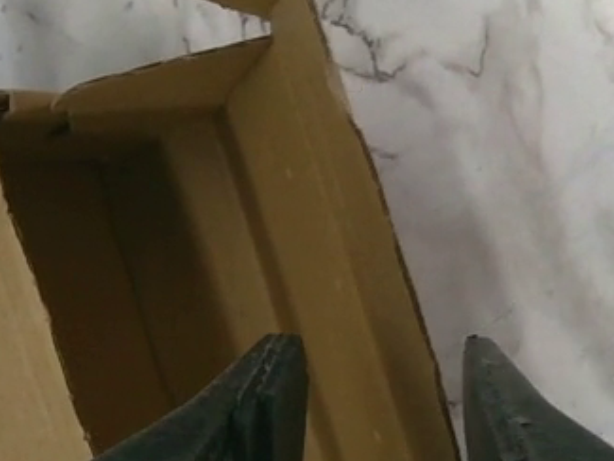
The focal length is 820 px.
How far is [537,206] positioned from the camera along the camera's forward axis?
9.23 inches

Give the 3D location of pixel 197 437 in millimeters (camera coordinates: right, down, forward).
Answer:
(-12, 24, 95)

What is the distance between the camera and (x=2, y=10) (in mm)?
300

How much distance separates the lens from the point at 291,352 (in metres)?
0.137

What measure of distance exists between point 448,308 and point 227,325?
0.070 m

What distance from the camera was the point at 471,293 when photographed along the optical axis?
0.245m

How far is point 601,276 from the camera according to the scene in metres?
0.229

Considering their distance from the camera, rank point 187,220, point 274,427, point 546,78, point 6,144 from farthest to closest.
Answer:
point 187,220 > point 546,78 > point 6,144 > point 274,427

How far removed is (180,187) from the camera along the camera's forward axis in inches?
10.23

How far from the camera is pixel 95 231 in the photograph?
26.2 cm

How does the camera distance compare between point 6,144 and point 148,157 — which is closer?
point 6,144

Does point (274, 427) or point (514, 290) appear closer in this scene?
point (274, 427)

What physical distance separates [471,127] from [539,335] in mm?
65

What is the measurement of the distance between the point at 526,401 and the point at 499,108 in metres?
0.147

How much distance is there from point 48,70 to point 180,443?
0.748 feet

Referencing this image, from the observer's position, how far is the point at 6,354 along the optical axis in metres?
0.191

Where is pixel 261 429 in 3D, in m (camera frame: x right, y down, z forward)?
(-0.006, 0.027, 0.110)

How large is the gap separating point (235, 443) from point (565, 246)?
16.0cm

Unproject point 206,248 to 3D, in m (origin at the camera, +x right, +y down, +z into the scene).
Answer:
(-0.030, 0.006, 0.260)

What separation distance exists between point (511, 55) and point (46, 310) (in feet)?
0.465

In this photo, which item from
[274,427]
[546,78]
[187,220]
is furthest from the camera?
[187,220]

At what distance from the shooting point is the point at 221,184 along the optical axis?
0.832 feet

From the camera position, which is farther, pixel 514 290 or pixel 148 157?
pixel 148 157
